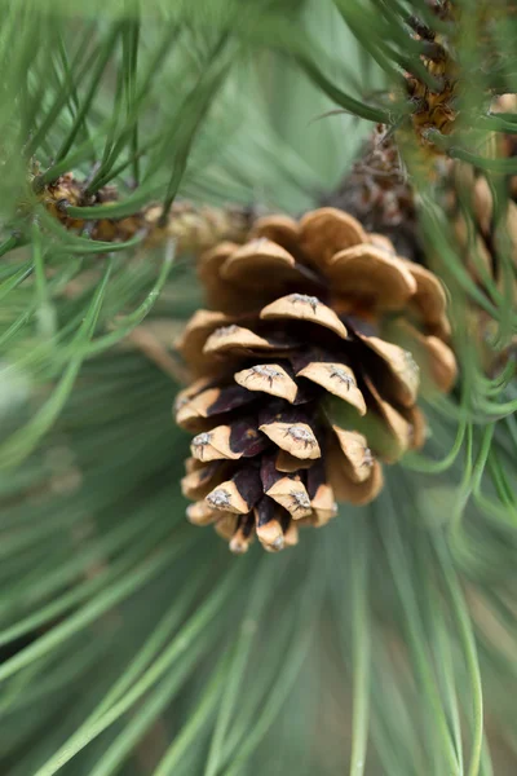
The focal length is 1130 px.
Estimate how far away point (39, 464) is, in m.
0.256
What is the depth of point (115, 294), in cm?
21.5
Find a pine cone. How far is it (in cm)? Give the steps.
Position in the image: (305, 374)
Endpoints: (235, 550), (362, 229)
Apparent size = √((362 - 235)² + (550 - 229)²) = 345 px
Physical size ≈ 6.3 cm
Depth = focal length × physical size / apparent size = 1130 × 6.3 / 345 = 20.6 cm
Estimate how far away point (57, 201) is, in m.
0.195
